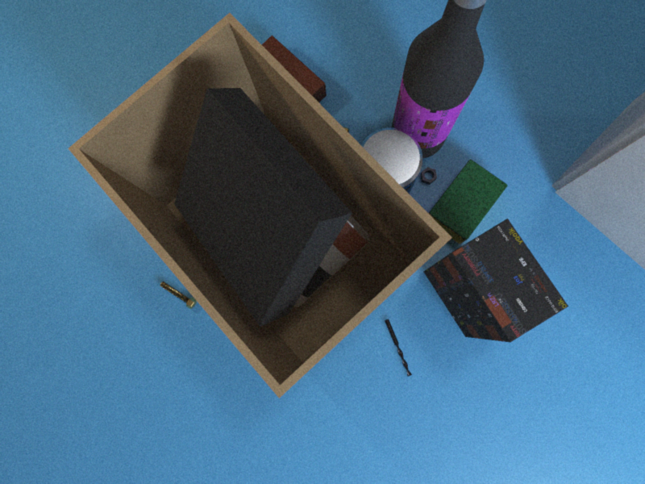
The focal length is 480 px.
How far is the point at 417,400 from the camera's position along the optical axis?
599 mm

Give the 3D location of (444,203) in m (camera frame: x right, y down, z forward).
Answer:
(0.154, -0.048, 0.600)

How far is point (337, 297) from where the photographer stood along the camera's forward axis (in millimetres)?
623

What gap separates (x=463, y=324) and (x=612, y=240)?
0.233 meters

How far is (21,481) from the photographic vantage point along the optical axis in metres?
0.608

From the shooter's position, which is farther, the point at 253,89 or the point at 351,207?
the point at 351,207

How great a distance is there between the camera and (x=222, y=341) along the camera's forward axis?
624 millimetres

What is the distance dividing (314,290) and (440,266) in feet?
0.468

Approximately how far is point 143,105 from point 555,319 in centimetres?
54.5

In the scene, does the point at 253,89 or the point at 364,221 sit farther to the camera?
the point at 364,221

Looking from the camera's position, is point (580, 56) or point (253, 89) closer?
point (253, 89)

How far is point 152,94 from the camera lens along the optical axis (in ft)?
1.503

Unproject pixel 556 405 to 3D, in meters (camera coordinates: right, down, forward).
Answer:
(0.290, 0.202, 0.589)

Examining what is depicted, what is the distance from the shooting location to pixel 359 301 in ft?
2.035

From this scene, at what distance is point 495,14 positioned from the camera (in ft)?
2.235

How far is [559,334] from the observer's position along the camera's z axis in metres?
0.603

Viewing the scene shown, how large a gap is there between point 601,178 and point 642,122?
10.0 centimetres

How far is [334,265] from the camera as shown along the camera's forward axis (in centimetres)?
48.2

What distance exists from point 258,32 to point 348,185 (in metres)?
0.305

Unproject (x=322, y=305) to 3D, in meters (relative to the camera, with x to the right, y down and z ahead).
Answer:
(-0.001, 0.083, 0.622)

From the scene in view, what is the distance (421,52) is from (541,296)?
0.257 m
